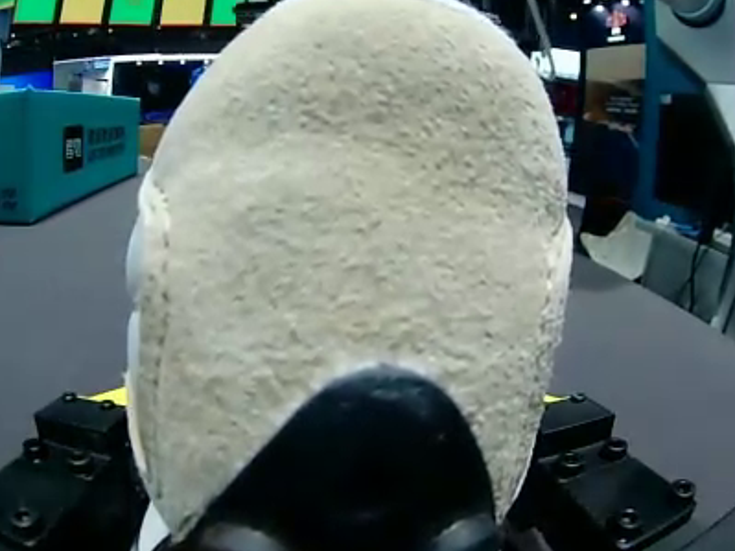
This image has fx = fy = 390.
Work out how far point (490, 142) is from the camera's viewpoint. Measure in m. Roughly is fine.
0.05 m
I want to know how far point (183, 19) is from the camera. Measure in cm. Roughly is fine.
347 cm
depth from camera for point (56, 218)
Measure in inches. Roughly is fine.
13 in
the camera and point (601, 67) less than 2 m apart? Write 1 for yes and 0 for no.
0
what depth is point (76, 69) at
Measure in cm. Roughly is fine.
321 cm
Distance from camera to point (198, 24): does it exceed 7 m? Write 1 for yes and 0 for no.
0
